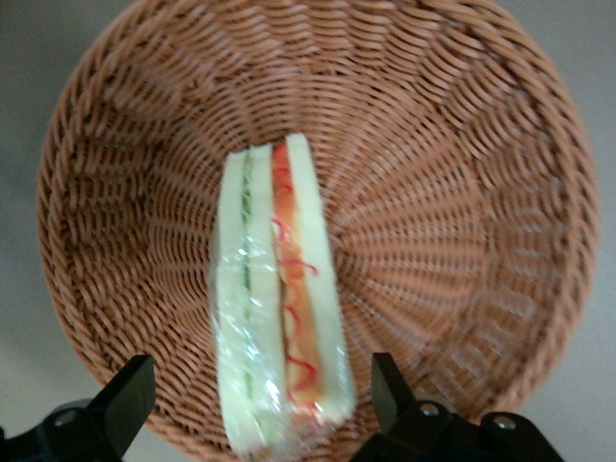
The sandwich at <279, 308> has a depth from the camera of 14.9 centimetres.
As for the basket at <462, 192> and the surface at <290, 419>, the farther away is the basket at <462, 192>.
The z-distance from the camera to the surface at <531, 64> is 16.6 centimetres.
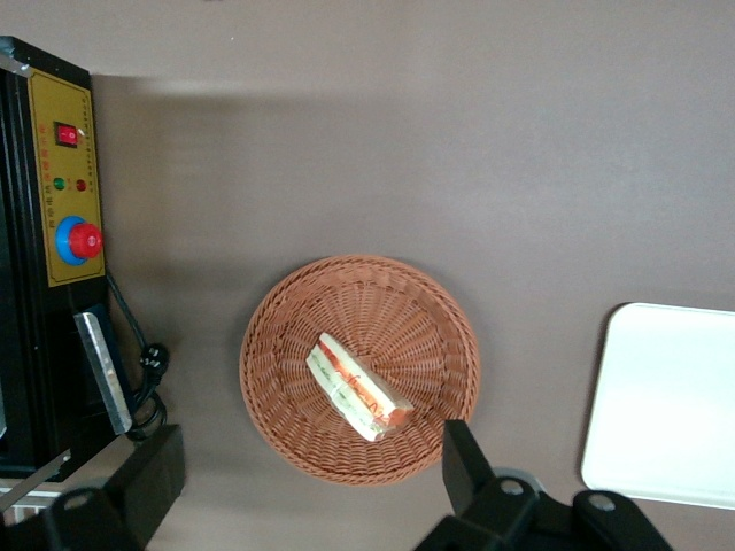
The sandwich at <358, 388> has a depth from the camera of 49.6 centimetres.
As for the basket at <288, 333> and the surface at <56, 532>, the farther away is the basket at <288, 333>.
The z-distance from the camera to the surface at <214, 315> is 59.7 centimetres.
